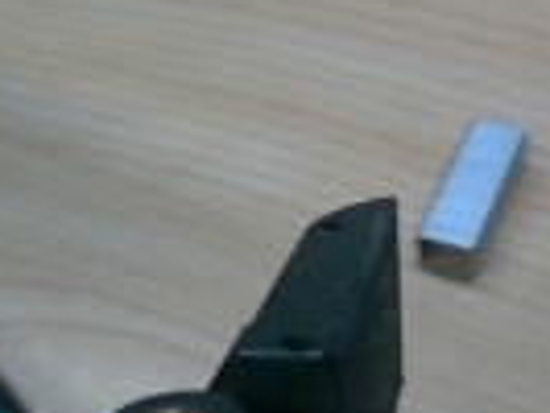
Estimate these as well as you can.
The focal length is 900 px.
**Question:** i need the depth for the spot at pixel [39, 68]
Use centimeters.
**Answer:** Along the camera's viewing axis, the spot at pixel [39, 68] is 24.7 centimeters out.

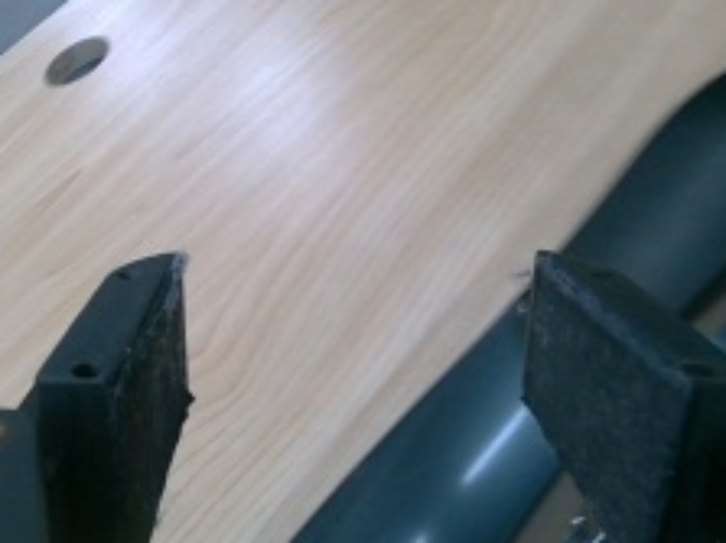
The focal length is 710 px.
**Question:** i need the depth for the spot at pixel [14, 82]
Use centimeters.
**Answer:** Along the camera's viewing axis, the spot at pixel [14, 82] is 46.8 centimeters out.

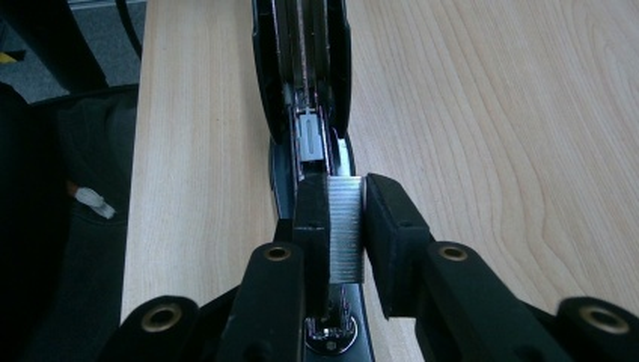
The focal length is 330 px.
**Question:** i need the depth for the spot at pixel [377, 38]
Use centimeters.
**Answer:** Along the camera's viewing axis, the spot at pixel [377, 38] is 26.2 centimeters out.

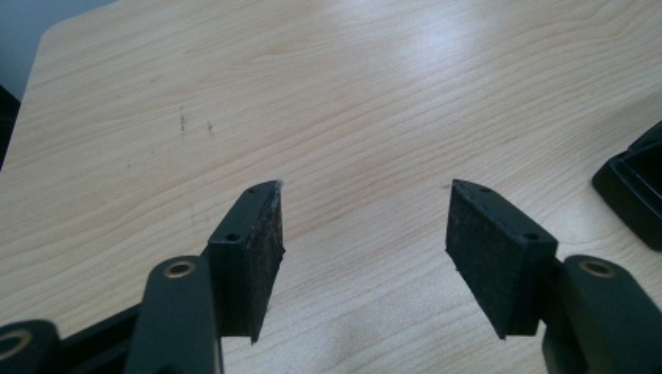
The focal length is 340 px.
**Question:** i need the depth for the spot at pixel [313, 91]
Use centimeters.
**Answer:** Along the camera's viewing axis, the spot at pixel [313, 91] is 25.5 centimeters out.

